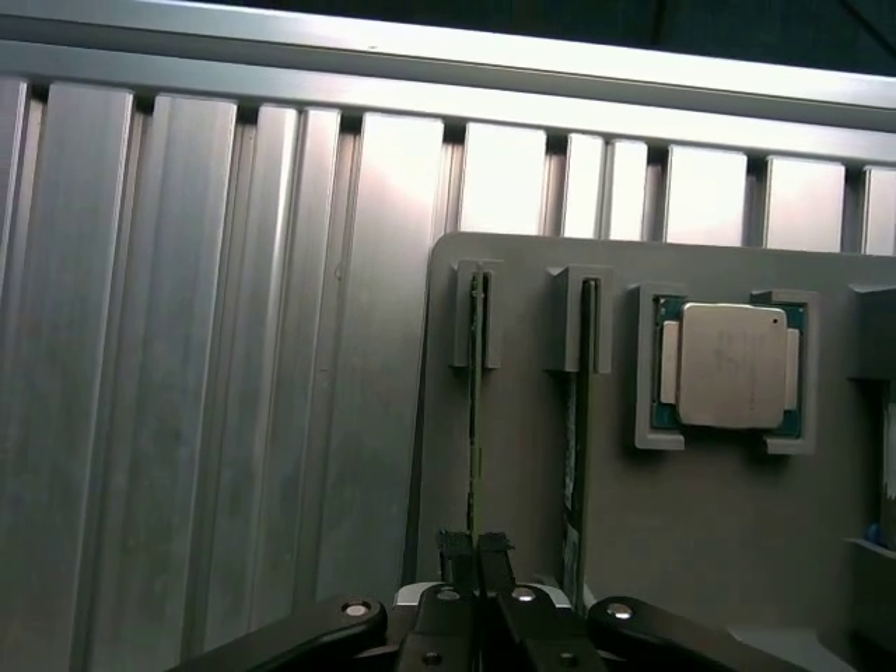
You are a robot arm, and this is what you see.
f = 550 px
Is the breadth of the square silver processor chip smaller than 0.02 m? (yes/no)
No.
